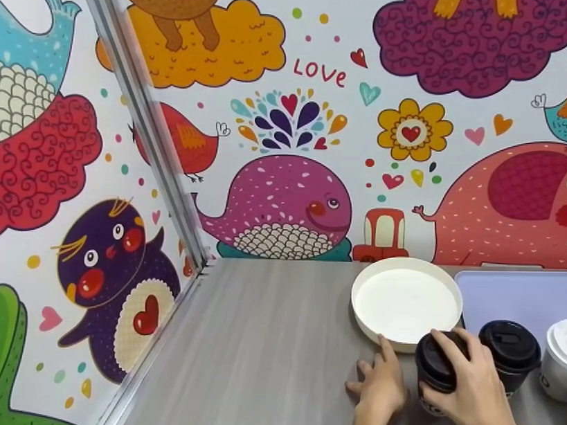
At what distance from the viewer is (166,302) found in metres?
0.909

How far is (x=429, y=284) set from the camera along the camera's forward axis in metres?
0.711

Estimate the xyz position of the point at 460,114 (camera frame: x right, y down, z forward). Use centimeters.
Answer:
(32.4, -18.0, 62.0)

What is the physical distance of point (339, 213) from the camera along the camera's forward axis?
0.816m

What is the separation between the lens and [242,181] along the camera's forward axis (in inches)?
32.99

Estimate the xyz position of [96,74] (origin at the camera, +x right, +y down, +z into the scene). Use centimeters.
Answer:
(-31.8, -23.9, 68.2)

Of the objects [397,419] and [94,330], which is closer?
[397,419]

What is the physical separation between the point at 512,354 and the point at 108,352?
2.318ft

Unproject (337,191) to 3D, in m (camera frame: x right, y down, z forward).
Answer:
(0.119, -0.046, 0.787)

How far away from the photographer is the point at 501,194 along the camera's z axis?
0.683m

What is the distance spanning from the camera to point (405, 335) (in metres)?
0.626

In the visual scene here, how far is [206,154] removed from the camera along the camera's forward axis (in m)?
0.820

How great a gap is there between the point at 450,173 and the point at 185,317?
2.107ft

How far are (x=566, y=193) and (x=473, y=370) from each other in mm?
455

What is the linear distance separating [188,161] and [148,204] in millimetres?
123

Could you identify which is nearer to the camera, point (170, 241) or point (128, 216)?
point (128, 216)

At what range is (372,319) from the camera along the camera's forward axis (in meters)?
0.673

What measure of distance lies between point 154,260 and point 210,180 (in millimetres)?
213

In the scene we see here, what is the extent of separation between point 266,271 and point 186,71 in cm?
46.9

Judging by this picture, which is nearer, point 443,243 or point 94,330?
point 94,330

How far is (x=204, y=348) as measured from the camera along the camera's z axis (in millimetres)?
742

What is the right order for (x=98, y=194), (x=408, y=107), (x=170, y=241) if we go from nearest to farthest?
(x=408, y=107)
(x=98, y=194)
(x=170, y=241)

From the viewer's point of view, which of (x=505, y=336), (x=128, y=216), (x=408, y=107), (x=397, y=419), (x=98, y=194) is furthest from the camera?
(x=128, y=216)
